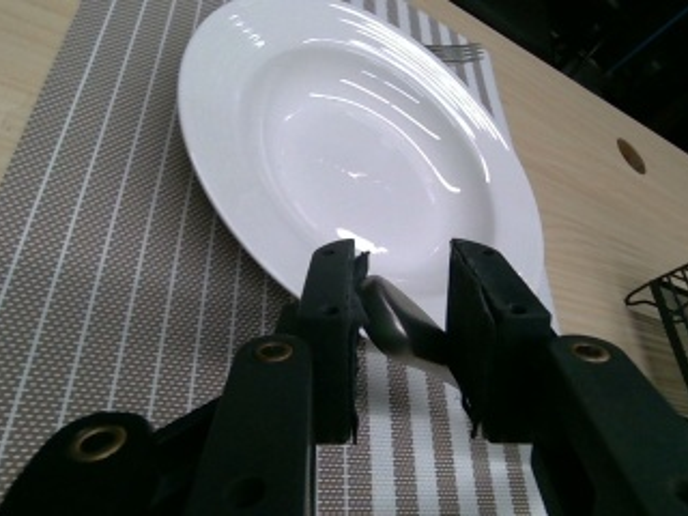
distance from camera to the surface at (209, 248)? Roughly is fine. 8 inches
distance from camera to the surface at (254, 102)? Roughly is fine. 9 inches
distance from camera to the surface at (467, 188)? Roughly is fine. 11 inches
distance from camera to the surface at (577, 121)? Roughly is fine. 19 inches
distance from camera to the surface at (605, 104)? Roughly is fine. 22 inches
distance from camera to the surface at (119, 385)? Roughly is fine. 6 inches
